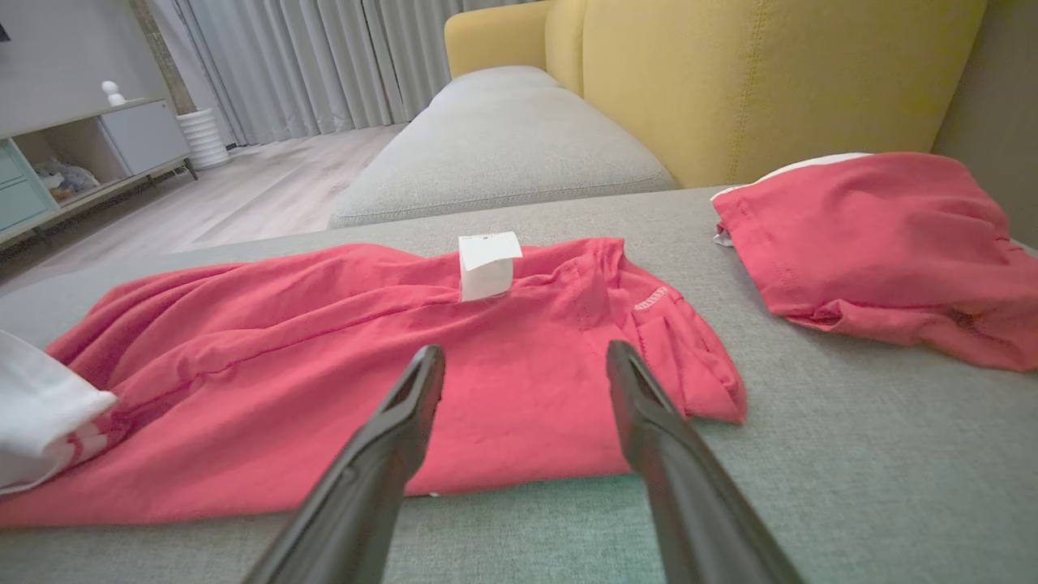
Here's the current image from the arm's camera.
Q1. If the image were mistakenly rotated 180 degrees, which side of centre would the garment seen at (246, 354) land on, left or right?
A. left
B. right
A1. B

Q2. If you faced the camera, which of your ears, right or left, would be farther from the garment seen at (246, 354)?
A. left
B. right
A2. A

